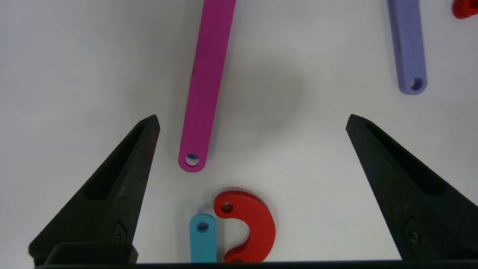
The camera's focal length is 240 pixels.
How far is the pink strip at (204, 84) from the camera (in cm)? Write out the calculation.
Real size ~ 1.9 cm
Endpoints: (190, 82), (219, 87)
Size in pixels = sqrt((219 - 190)**2 + (87 - 82)**2) = 29 px
Depth = focal length * real size / size in pixels = 240 * 1.9 / 29 = 15.7 cm
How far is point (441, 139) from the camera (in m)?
0.201
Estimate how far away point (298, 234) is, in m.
0.204
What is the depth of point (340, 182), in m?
0.198
